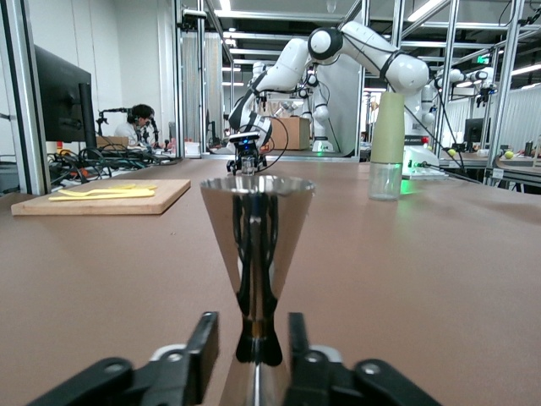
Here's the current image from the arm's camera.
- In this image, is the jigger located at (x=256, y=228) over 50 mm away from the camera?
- Yes.
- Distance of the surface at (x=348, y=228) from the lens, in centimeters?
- About 50.0 cm.
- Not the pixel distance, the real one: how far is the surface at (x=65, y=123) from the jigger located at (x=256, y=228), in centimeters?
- About 140.9 cm.
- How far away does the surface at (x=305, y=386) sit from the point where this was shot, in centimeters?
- About 9.5 cm.
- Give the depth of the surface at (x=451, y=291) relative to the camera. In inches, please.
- About 11.7 in.
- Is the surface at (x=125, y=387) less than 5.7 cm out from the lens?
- No.
